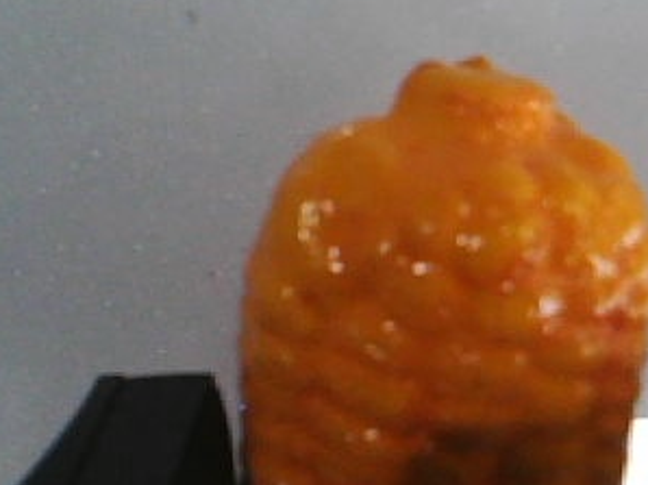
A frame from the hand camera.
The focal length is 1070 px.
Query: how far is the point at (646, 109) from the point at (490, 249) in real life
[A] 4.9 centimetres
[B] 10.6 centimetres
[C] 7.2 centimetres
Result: A
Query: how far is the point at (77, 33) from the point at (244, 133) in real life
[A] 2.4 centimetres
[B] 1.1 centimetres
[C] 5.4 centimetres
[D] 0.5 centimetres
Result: A
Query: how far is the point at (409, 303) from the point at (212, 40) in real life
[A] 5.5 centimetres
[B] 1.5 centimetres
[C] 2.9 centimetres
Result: A
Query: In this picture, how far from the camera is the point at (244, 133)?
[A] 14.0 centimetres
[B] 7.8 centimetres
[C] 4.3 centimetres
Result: A
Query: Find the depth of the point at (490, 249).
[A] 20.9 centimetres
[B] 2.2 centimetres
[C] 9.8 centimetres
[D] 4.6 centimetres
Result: C
